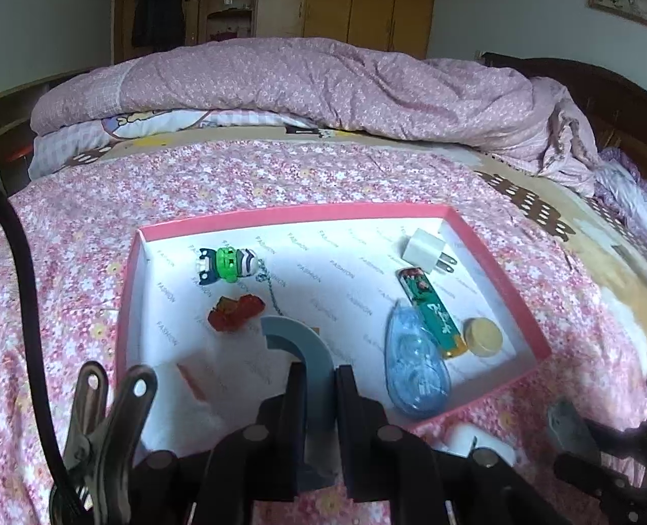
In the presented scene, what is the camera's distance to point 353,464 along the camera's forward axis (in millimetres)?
66

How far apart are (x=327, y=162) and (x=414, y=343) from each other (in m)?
0.34

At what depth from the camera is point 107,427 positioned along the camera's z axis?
0.191 feet

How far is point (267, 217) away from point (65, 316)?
0.18m

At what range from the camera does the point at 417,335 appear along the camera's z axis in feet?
0.64

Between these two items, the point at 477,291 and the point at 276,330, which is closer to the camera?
the point at 276,330

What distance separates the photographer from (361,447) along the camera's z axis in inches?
2.80

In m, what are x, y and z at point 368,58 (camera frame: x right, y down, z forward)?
(0.114, -0.520, 0.657)

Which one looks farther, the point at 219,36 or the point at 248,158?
the point at 219,36

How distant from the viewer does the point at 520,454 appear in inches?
5.97

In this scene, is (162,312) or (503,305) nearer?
(162,312)

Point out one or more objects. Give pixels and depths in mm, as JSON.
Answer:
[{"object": "white plug", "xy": [424, 248], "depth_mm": 244}, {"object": "pink box", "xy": [506, 296], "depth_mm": 226}, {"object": "blue correction tape", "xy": [413, 367], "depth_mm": 178}, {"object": "folded pink quilt", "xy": [329, 88], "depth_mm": 639}, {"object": "round yellow cap", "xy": [481, 337], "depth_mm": 203}, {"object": "green lighter", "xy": [431, 313], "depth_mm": 212}]

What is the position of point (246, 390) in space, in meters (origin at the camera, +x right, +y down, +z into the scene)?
(-0.044, 0.073, 0.163)

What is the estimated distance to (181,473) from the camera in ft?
0.20

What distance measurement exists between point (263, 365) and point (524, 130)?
853mm

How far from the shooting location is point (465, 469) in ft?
0.20

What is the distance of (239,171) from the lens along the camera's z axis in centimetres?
38.6

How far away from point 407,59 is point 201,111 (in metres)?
0.51
